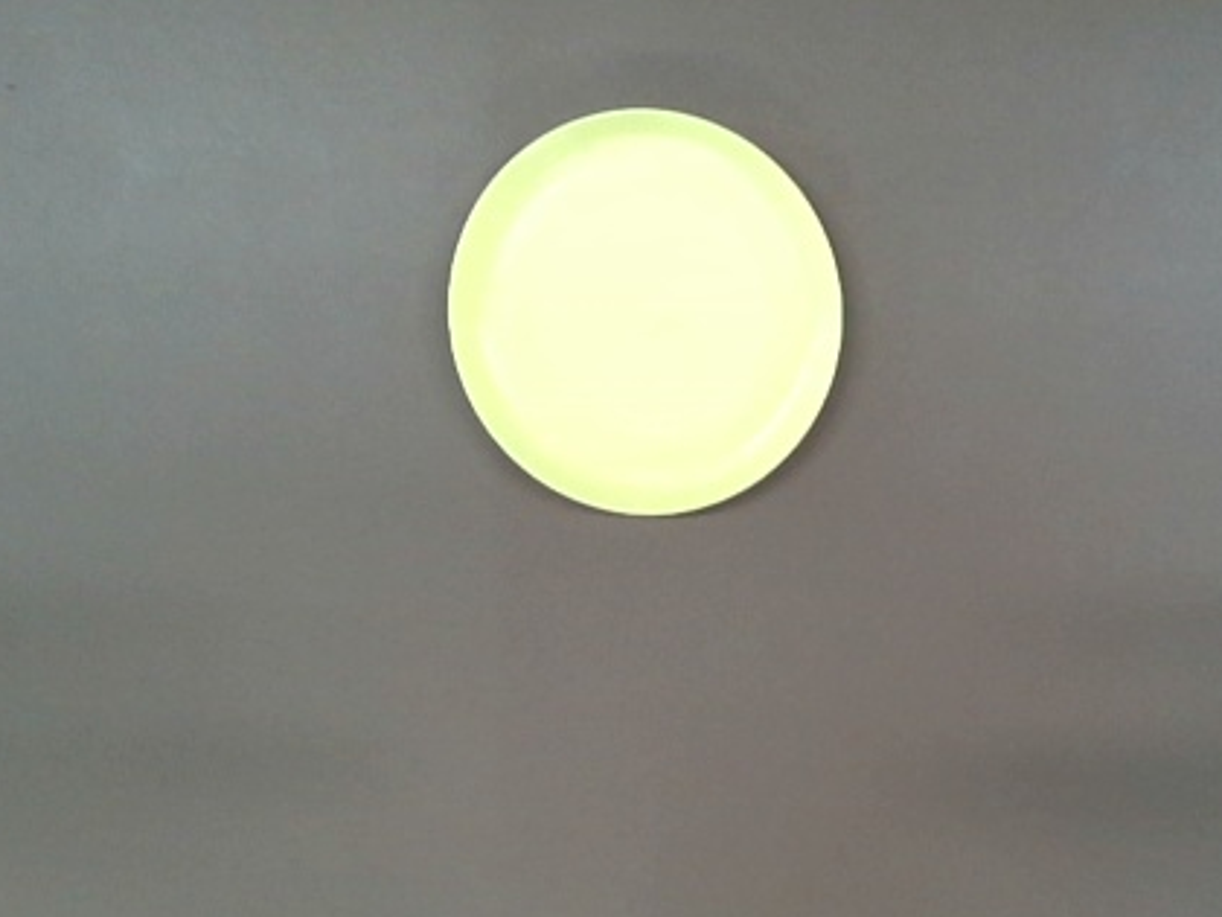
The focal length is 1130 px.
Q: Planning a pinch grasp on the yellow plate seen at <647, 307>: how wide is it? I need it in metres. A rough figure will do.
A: Just about 0.19 metres.
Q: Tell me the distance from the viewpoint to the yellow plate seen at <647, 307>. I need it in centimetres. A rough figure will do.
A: It's 54 centimetres away.
